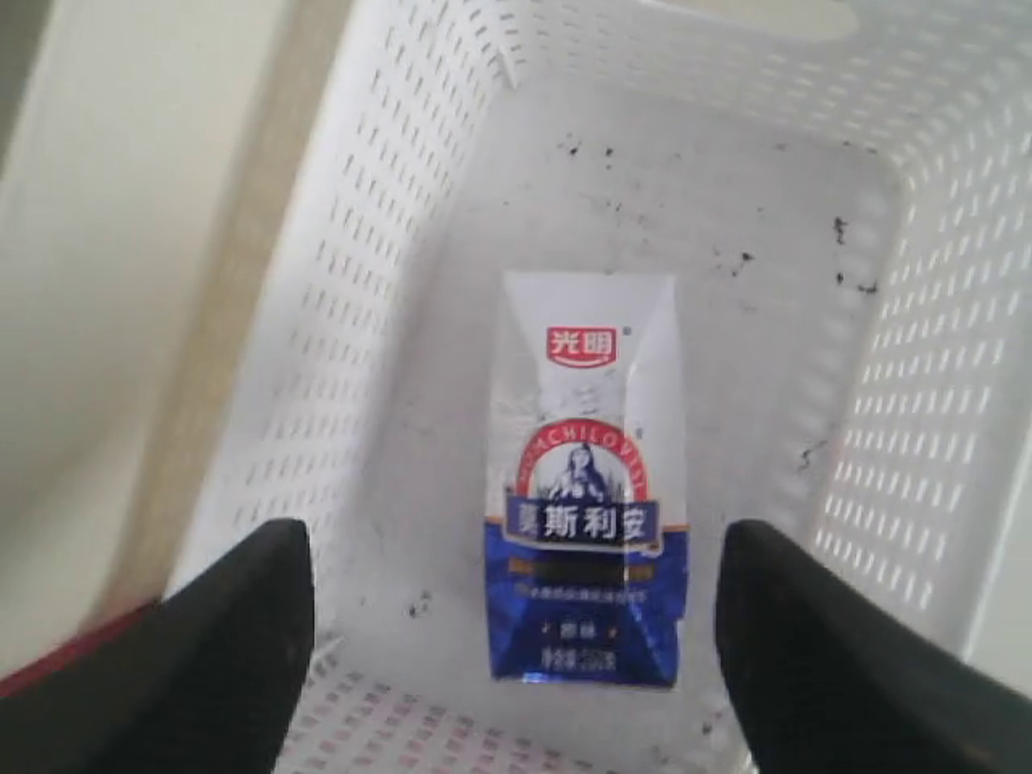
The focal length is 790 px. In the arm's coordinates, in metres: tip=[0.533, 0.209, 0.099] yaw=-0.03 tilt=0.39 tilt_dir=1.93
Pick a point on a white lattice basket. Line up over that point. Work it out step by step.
White lattice basket: at (840, 144)
Spot straight below the gripper: (559, 499)
Offset right in the picture ≈ 0.075 m
Offset up in the picture ≈ 0.096 m
Picture right, in the arm's axes = (cos(yaw), sin(yaw)) = (cos(-0.03), sin(-0.03)) = (1.000, -0.030)
Picture up, in the arm's axes = (-sin(yaw), cos(yaw)) = (0.030, 1.000)
Move = offset right × picture right + offset up × picture up = 0.075 × (1.000, -0.030) + 0.096 × (0.030, 1.000) = (0.078, 0.094) m
Goal = tip + move = (0.533, 0.209) + (0.078, 0.094) = (0.611, 0.303) m
Length of the move = √(0.078² + 0.094²) = 0.122 m
Lined up already (within 0.02 m)? 0.122 ≥ 0.02, so no
